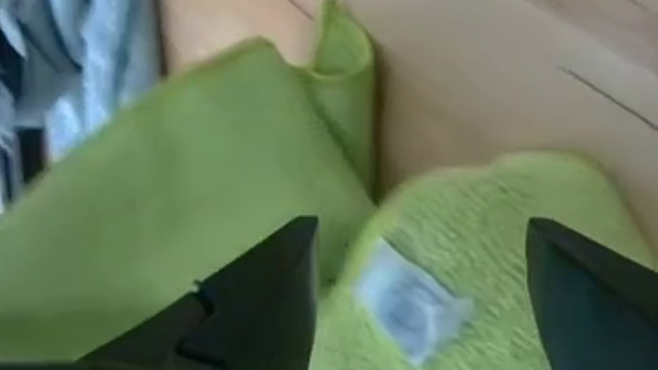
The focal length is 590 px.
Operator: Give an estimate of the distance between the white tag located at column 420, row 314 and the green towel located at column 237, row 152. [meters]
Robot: 0.080
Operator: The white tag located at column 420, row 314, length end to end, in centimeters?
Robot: 2.7
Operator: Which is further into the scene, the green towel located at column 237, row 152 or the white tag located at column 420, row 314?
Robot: green towel
